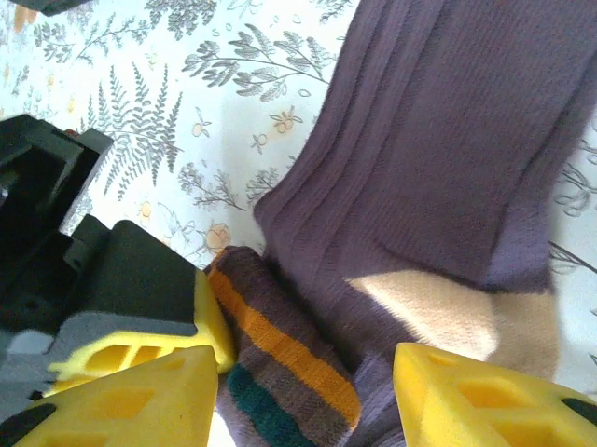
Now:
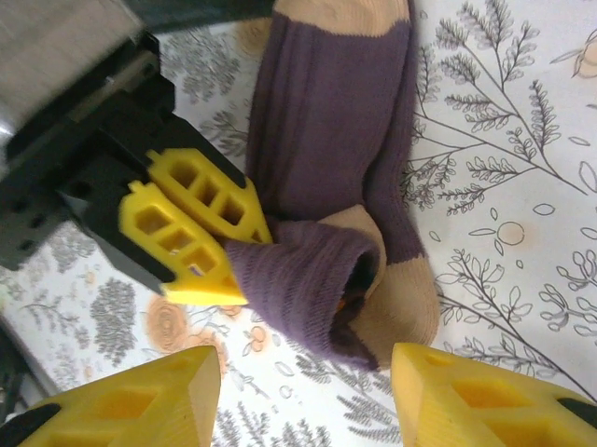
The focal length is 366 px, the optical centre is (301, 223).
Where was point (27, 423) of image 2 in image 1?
on the gripper
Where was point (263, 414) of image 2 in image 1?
hidden
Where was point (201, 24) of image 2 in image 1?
out of view
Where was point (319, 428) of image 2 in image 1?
hidden
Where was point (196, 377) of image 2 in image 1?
on the gripper
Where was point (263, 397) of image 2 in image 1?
hidden
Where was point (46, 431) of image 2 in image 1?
on the gripper
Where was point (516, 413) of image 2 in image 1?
on the gripper
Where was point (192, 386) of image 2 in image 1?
on the gripper
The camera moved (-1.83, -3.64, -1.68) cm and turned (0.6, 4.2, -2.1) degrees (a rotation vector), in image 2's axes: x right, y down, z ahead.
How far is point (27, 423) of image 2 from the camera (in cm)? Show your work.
In image 1: it moves with the camera, so can't triangulate
Depth ≈ 5.9 cm
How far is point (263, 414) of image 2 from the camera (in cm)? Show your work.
In image 1: hidden, so can't triangulate
Depth ≈ 19.1 cm
